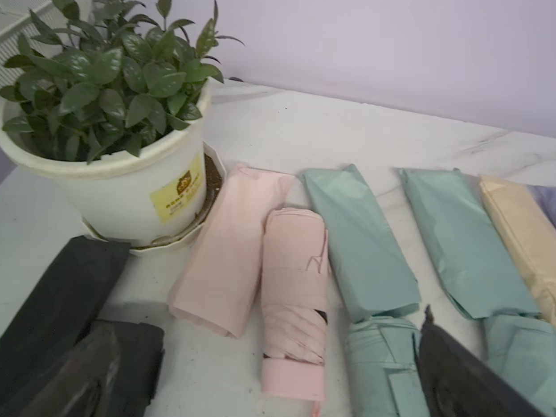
Determine the left-right offset of the pink umbrella seen at <294, 294> from the fingertips.

0.018 m to the right

sideways offset the black sleeve seen at <69, 280> vs gripper

0.179 m to the left

i need the depth for the black sleeve seen at <69, 280>

0.264 m

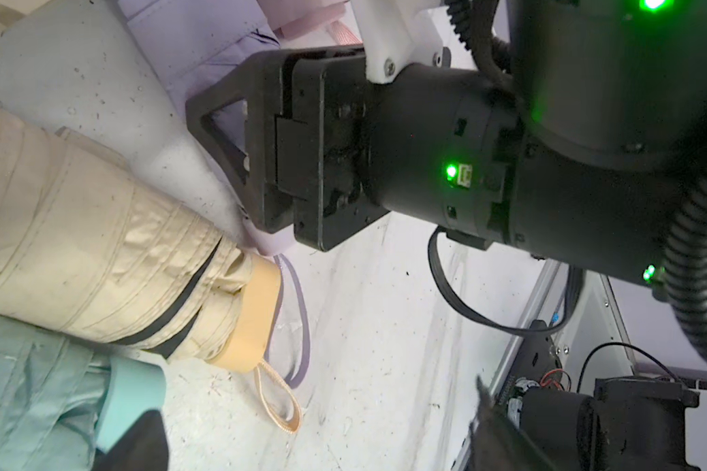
Determine the left-right offset of the yellow umbrella seen at <55, 227> from the fingertips.

0.094 m to the left

i need the depth for the yellow umbrella seen at <55, 227>

0.157 m

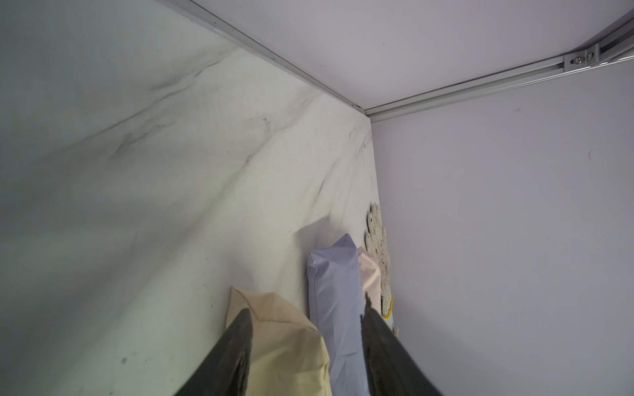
Determine the left-right offset of the lavender sleeve seen at <334, 284> from the fingertips.

0.020 m to the right

i need the depth for the lavender sleeve seen at <334, 284>

0.205 m

